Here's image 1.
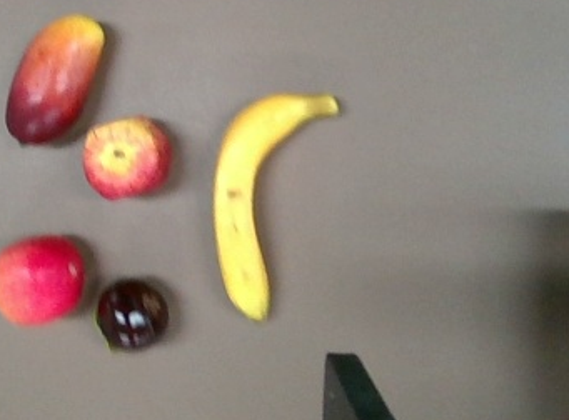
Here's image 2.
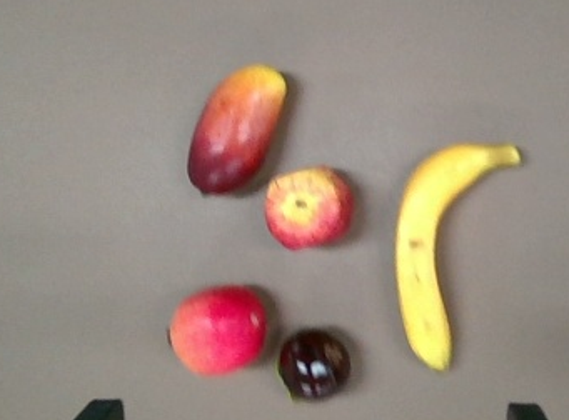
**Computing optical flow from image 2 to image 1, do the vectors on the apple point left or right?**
left

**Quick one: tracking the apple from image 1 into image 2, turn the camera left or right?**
right

